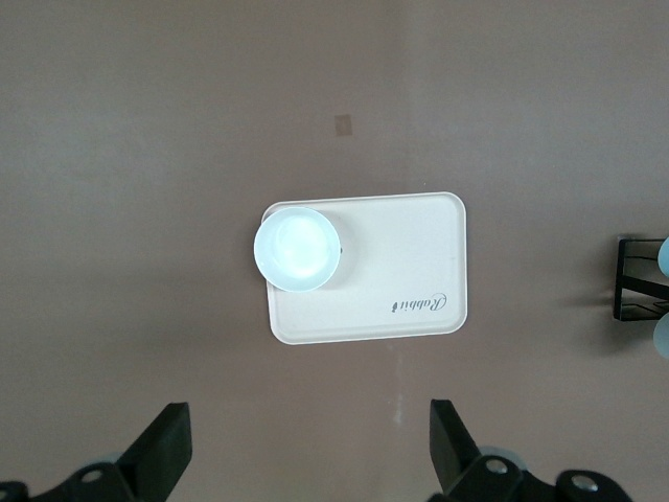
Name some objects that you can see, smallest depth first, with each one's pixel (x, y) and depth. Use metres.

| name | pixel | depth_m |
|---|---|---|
| light blue bowl | [297, 249] | 0.595 |
| white rectangular tray | [401, 270] | 0.623 |
| black metal rack | [639, 295] | 0.637 |

